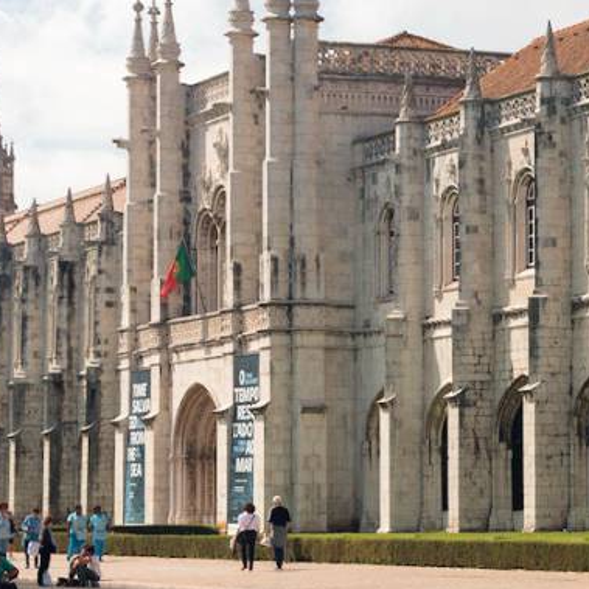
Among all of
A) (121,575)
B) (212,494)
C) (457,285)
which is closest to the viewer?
(121,575)

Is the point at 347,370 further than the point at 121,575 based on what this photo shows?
Yes

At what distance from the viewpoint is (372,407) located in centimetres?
6773

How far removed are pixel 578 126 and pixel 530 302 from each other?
431cm

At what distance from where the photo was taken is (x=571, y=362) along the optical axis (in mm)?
58195

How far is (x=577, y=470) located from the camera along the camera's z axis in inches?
2278

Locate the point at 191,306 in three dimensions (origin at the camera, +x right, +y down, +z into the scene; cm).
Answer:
(-320, 39, 7633)

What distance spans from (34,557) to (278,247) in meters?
13.0

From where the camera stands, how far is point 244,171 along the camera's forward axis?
2792 inches

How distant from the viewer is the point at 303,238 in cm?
6776

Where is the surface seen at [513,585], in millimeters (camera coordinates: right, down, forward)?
(3601, 4777, 40131)

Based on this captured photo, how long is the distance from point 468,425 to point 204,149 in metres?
17.5

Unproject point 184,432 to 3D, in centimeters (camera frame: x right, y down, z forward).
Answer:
(-340, 426, 7534)

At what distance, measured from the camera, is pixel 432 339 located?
64817 mm

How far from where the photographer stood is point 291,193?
6801 cm

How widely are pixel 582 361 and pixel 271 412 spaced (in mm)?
12489

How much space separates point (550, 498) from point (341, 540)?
6118mm

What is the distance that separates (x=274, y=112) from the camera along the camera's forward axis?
224 ft

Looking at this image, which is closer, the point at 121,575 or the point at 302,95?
the point at 121,575

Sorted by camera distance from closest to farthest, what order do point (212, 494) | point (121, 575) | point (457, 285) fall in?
point (121, 575) < point (457, 285) < point (212, 494)

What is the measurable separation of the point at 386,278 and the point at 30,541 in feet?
49.9

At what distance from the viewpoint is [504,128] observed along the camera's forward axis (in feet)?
200

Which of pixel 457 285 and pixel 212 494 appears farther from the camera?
pixel 212 494
